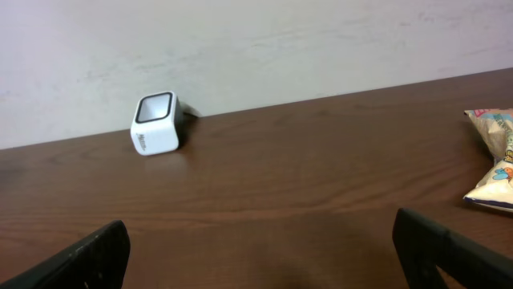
For the fingertips to be even with the yellow-white snack bag seen at <492, 193>, the arm must advance 132 mm.
Distance from the claw tips to the small white box seen at <157, 124> is estimated at 424 mm.
Measured sideways from the fingers, the position of the yellow-white snack bag seen at <492, 193> is 224 mm to the right.
